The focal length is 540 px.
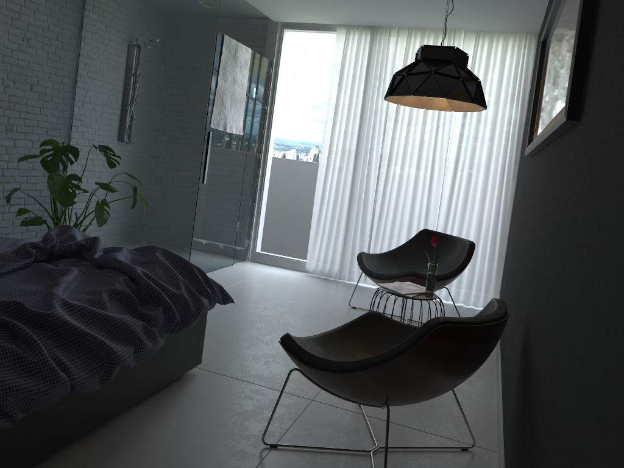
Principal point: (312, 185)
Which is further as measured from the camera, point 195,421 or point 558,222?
point 195,421

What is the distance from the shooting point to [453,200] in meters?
4.97

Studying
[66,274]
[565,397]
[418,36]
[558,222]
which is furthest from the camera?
[418,36]

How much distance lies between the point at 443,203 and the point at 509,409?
292cm

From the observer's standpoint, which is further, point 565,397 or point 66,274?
point 66,274

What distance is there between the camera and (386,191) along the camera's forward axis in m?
5.15

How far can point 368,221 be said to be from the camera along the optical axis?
17.1 ft

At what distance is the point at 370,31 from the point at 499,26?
1.22 m

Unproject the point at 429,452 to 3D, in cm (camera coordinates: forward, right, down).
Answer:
(225, 49, 111)

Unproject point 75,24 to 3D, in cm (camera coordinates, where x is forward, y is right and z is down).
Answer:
(484, -212, -145)

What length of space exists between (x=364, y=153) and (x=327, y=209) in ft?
2.17

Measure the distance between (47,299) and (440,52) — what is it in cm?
235

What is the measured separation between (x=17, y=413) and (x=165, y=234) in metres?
3.13

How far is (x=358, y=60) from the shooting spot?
522cm

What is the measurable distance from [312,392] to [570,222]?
1.78 m

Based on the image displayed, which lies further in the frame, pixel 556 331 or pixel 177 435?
pixel 177 435

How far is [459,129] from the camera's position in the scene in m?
4.96

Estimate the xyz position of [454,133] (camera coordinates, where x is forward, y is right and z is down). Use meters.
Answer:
(4.94, 1.31, -0.48)

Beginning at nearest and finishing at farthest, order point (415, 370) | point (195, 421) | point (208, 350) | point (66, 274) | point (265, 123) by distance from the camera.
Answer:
1. point (415, 370)
2. point (66, 274)
3. point (195, 421)
4. point (208, 350)
5. point (265, 123)

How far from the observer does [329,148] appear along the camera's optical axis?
5.27 meters

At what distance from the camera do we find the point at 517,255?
3115mm

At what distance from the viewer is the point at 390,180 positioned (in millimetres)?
5168

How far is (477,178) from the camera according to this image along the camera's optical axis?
16.0ft
